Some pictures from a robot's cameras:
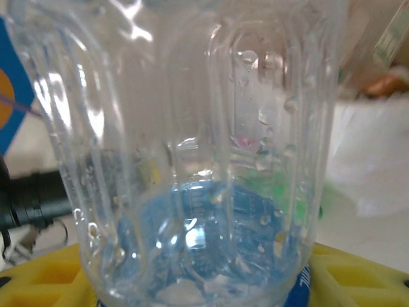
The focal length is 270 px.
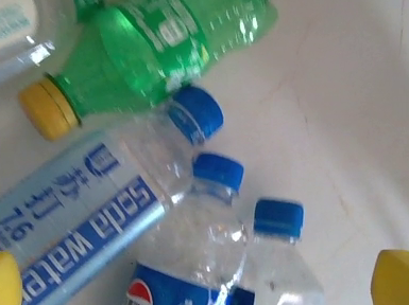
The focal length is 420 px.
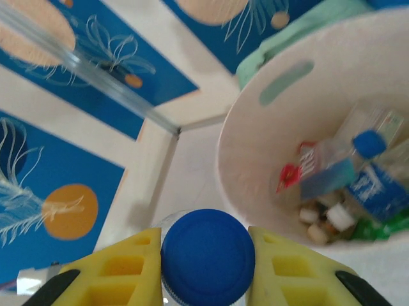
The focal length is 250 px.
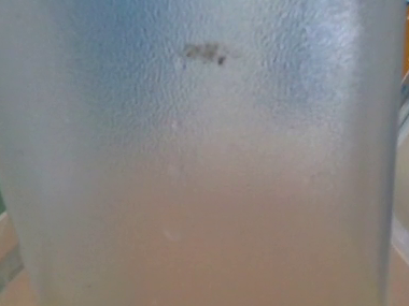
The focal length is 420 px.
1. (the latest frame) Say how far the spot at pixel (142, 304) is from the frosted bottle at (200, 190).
1.9 cm.
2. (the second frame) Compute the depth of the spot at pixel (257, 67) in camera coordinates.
30.0 cm.
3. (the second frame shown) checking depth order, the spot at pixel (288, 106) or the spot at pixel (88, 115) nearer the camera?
The spot at pixel (88, 115).
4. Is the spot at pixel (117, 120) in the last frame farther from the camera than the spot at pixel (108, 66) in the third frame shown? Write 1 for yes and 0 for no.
0
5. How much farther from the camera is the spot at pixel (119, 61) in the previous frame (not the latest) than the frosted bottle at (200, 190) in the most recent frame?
69.7 cm.
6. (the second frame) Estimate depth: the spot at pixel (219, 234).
22.7 cm.
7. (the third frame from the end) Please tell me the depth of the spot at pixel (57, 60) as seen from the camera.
20.6 cm.
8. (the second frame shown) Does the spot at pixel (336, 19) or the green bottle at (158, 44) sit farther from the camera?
The spot at pixel (336, 19).
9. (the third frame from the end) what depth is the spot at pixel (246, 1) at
23.2 cm.
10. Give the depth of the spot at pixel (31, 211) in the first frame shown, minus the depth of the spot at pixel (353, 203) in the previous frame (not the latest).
-4.8 cm.
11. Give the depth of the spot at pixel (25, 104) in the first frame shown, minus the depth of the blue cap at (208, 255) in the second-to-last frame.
58.4 cm.
